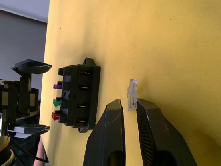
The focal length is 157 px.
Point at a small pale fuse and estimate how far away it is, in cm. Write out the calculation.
Location: (132, 95)
Endpoints: (132, 79), (132, 110)
Size in the image = 110 - 79 = 31 px
Real size ≈ 2.0 cm
Depth = focal length · real size / size in the image = 157 · 2.0 / 31 = 10.1 cm
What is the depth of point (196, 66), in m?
0.08
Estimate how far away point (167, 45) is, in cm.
9.2
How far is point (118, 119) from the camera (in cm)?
7.4
